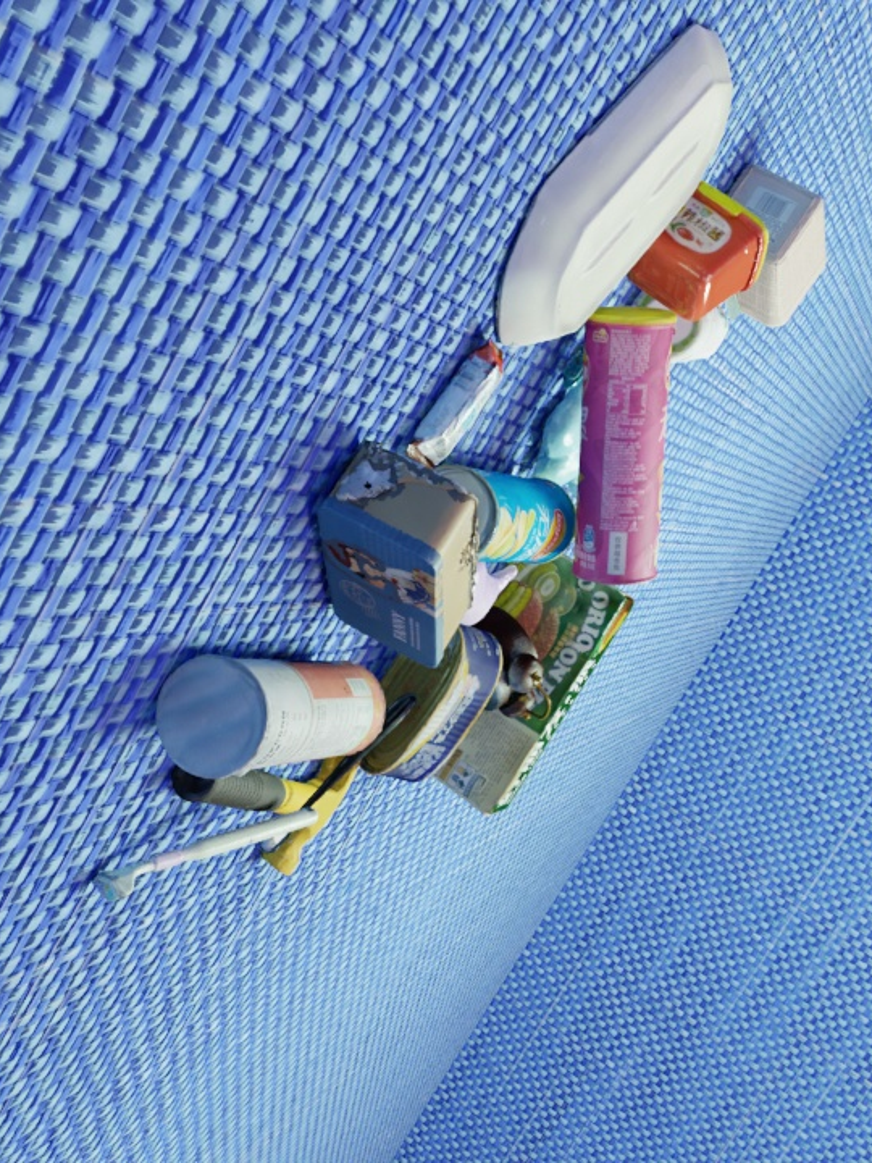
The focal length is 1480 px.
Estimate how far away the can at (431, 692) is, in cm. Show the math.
Edge pixels: (479, 628), (372, 774)
Actual size parallel to the image plane ≈ 14.6 cm
Size in pixels = sqrt((479 - 372)^2 + (774 - 628)^2) = 181 px
Depth = focal length * actual size / size in pixels = 1480 * 14.6 / 181 = 119.4 cm
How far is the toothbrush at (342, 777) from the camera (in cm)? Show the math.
Edge pixels: (416, 700), (265, 854)
Actual size parallel to the image plane ≈ 16.2 cm
Size in pixels = sqrt((416 - 265)^2 + (854 - 700)^2) = 216 px
Depth = focal length * actual size / size in pixels = 1480 * 16.2 / 216 = 111.0 cm
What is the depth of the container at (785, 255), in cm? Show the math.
Edge pixels: (758, 166), (770, 327)
Actual size parallel to the image plane ≈ 14.4 cm
Size in pixels = sqrt((770 - 758)^2 + (327 - 166)^2) = 161 px
Depth = focal length * actual size / size in pixels = 1480 * 14.4 / 161 = 132.4 cm
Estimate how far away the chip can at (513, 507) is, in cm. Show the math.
Edge pixels: (437, 472), (570, 495)
Actual size parallel to the image plane ≈ 10.2 cm
Size in pixels = sqrt((570 - 437)^2 + (495 - 472)^2) = 135 px
Depth = focal length * actual size / size in pixels = 1480 * 10.2 / 135 = 111.8 cm
